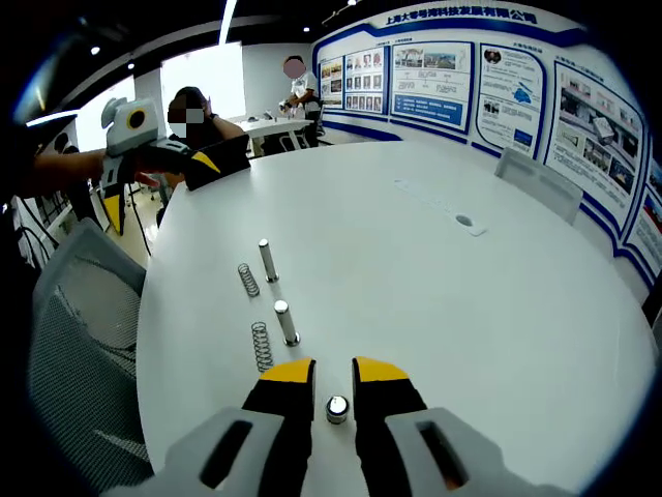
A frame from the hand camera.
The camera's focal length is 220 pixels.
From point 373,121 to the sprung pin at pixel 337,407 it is 345 cm.
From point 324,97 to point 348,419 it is 485 cm.
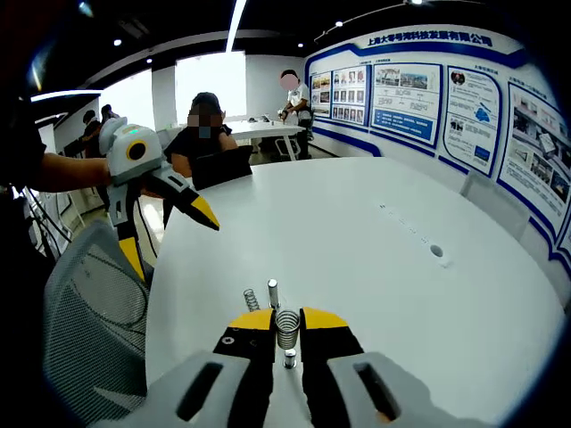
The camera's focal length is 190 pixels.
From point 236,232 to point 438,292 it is 44 cm.
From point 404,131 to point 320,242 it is 243 cm.
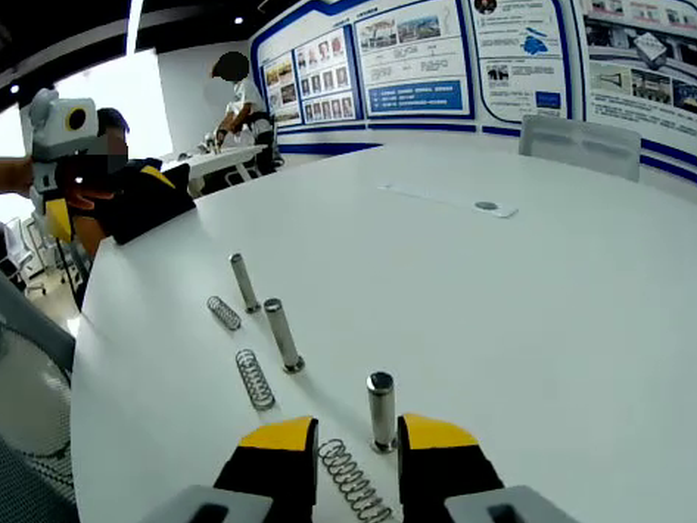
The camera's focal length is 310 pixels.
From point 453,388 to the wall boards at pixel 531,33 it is 228 cm.
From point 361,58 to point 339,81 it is 45 cm.
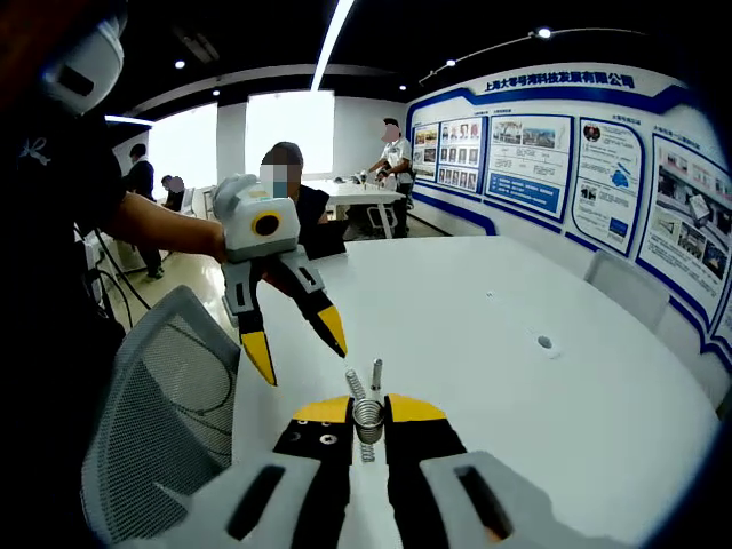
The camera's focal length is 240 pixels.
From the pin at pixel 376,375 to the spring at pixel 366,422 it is 23 cm.
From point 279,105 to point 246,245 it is 494 cm.
